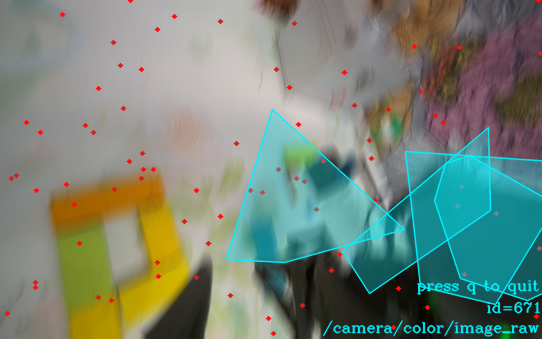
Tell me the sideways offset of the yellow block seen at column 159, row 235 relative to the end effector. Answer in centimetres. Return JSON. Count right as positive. {"right_cm": -11.1}
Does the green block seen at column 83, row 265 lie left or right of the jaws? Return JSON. {"value": "left"}
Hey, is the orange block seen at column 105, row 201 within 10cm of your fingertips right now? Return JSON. {"value": false}
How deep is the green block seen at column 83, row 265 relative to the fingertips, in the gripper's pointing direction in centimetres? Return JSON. {"value_cm": 4.7}
